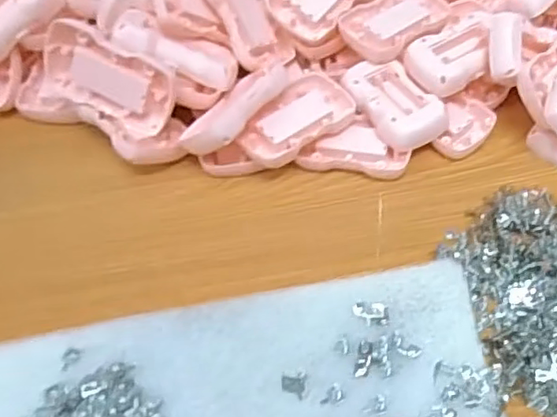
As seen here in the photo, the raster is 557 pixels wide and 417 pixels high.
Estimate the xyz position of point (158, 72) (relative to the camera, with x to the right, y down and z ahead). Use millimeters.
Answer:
(-77, -92, 455)

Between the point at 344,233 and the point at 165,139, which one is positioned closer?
the point at 344,233

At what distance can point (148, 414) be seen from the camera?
0.362m

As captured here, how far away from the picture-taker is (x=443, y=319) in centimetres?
37.3

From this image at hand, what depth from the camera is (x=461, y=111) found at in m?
0.474

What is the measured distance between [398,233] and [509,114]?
15.0 centimetres

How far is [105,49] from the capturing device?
46.1 centimetres

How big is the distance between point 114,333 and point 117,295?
3.3 centimetres

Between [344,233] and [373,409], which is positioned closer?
[373,409]

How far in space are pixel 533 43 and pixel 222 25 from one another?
24.4 centimetres

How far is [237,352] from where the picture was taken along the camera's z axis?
0.377 metres

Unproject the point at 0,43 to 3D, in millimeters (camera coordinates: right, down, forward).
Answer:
(-197, -119, 515)

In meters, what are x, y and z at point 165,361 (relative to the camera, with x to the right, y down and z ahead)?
(-0.064, 0.092, 0.382)

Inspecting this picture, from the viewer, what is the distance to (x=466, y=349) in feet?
1.173

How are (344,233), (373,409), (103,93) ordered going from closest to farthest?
(373,409)
(344,233)
(103,93)

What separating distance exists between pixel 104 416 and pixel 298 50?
1.042 feet

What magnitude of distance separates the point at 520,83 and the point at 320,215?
0.181 meters

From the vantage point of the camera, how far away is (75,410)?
14.46 inches

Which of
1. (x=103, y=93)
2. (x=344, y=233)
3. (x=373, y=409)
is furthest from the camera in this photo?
(x=103, y=93)

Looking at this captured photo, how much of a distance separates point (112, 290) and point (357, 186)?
18.1cm

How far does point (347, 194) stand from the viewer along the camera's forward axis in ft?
1.486

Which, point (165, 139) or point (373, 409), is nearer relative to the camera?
point (373, 409)

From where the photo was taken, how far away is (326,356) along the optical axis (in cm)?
36.6
